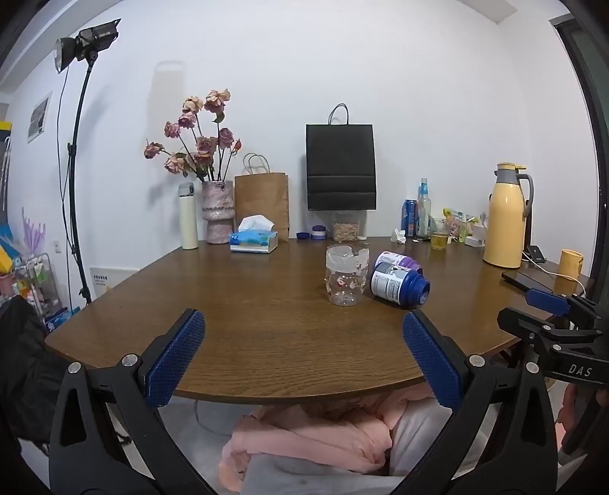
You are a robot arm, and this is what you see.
What's the minimum gripper opening that fits around the blue cup? Report lengths in mm.
Answer:
It measures about 61 millimetres.
The blue cup — depth? Report lengths in mm.
Answer:
It's about 342 millimetres away.
Quick one: depth of the round wooden table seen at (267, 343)? Report lengths in mm.
Answer:
Somewhere near 276 millimetres.
